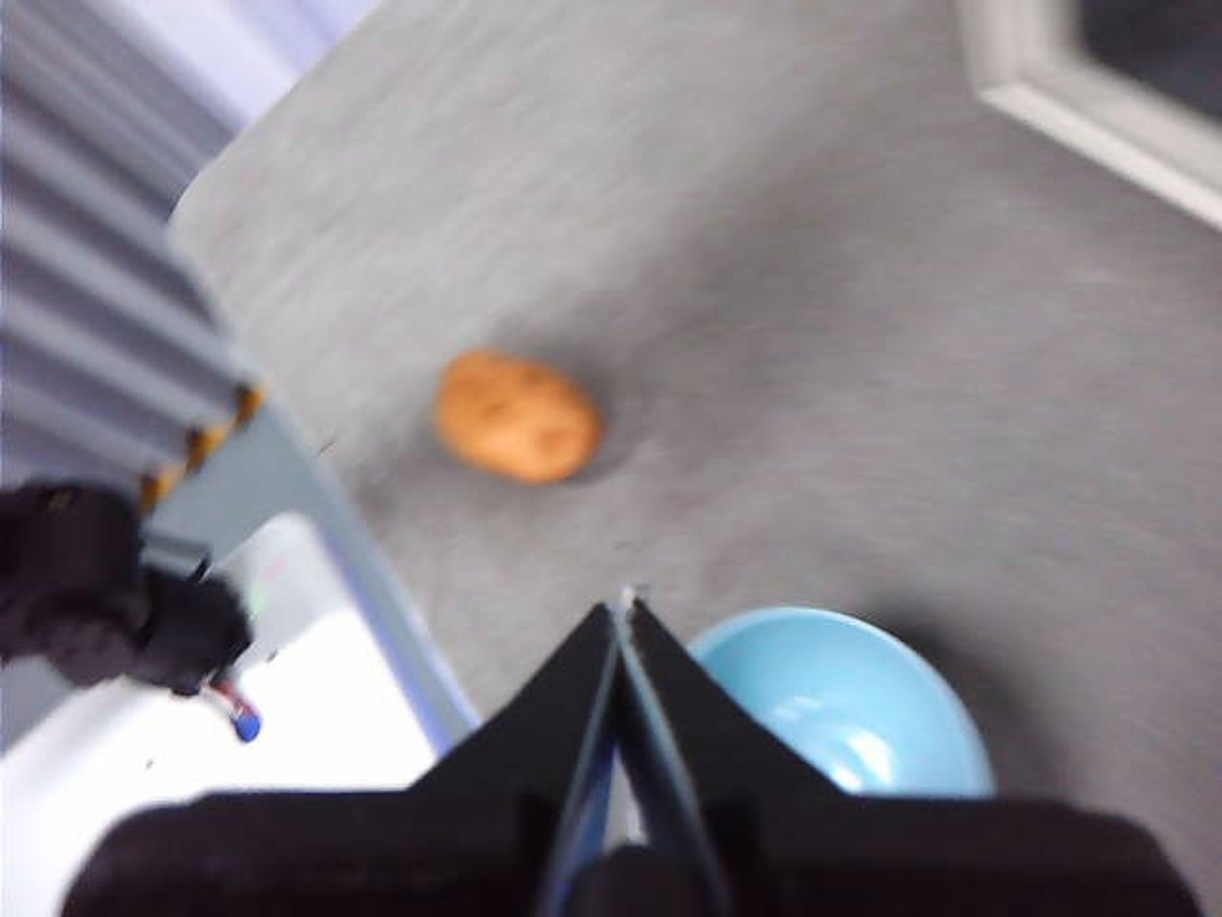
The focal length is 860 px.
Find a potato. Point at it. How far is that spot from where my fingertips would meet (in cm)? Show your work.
Where the fingertips would meet: at (625, 621), depth: about 13.4 cm
Potato: at (514, 413), depth: about 42.2 cm
Ahead = object depth - fingertip depth = 42.2 - 13.4 = 28.8 cm
Right of the fingertips: about -5.5 cm
Down from the fingertips: about -4.7 cm
Total distance = sqrt(ahead^2 + right^2 + down^2) = sqrt(28.8^2 + (-5.5)^2 + (-4.7)^2) = 29.7 cm
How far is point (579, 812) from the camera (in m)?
0.088
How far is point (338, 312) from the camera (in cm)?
58.2
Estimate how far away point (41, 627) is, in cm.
37.7
